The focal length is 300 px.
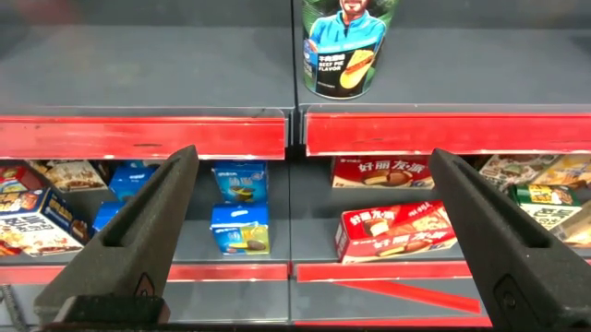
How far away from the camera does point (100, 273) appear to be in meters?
0.068

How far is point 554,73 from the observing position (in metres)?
0.298

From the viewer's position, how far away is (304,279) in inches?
24.39

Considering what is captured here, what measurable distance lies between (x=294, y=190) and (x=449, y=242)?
0.335 m

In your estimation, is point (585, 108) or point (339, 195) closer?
point (585, 108)

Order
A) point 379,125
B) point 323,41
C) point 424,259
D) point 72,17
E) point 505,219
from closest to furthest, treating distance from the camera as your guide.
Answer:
point 505,219 < point 323,41 < point 379,125 < point 72,17 < point 424,259

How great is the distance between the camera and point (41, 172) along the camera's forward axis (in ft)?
2.024

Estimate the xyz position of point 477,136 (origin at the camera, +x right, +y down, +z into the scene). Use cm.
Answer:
(17.0, -2.6, 27.8)

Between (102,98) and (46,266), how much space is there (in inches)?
19.59

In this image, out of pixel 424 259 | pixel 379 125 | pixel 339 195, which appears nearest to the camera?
pixel 379 125

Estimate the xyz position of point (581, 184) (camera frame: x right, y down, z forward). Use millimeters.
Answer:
(632, 44, 657)

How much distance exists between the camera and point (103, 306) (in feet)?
0.199

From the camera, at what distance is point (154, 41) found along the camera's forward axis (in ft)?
1.082

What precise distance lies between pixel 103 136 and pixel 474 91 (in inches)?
13.49

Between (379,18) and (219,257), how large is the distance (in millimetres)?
519

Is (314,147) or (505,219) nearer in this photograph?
(505,219)

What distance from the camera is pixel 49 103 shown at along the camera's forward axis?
10.54 inches

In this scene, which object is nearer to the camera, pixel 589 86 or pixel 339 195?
pixel 589 86

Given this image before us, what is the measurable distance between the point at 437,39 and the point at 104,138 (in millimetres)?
355

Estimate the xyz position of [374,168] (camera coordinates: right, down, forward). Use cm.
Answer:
(17.3, 0.7, 65.0)

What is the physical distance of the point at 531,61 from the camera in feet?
1.014

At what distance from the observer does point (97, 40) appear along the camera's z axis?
1.081 ft
